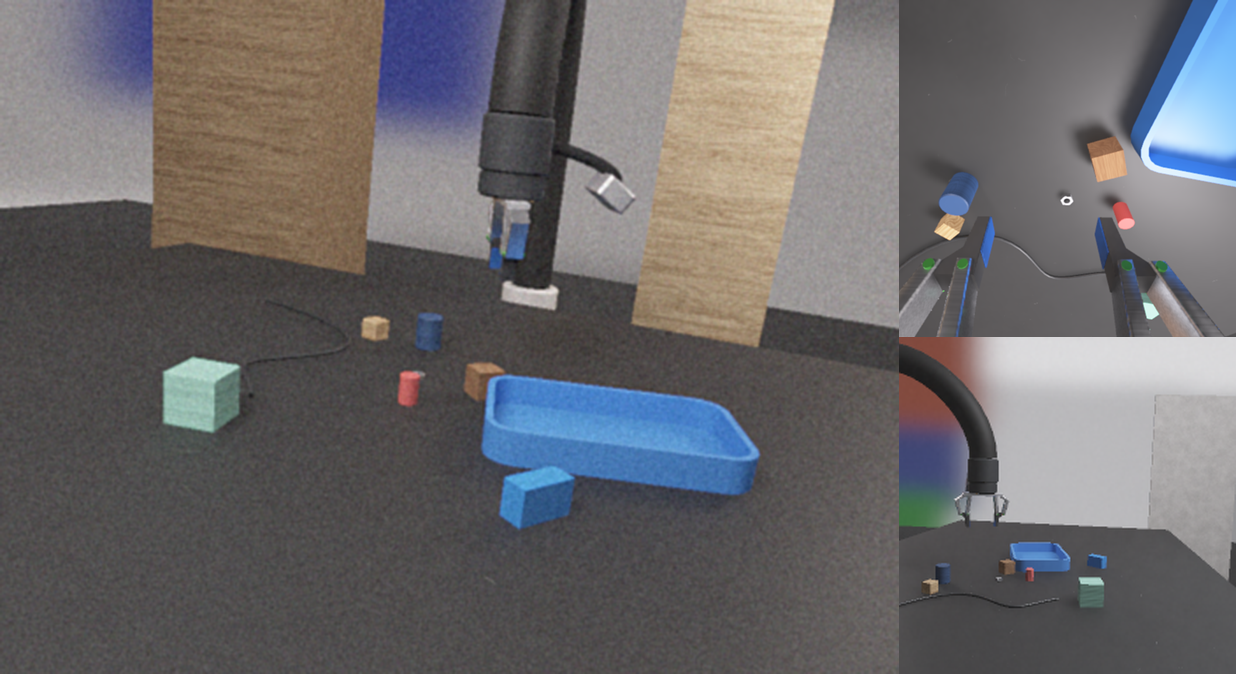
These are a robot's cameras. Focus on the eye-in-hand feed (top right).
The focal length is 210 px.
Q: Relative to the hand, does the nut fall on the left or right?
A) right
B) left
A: A) right
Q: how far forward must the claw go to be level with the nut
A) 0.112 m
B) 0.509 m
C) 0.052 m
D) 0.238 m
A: A) 0.112 m
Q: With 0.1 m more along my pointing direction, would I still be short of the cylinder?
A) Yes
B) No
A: B) No
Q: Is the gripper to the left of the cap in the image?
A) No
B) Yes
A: B) Yes
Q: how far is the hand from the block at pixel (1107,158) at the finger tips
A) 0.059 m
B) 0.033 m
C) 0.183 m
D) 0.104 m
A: D) 0.104 m
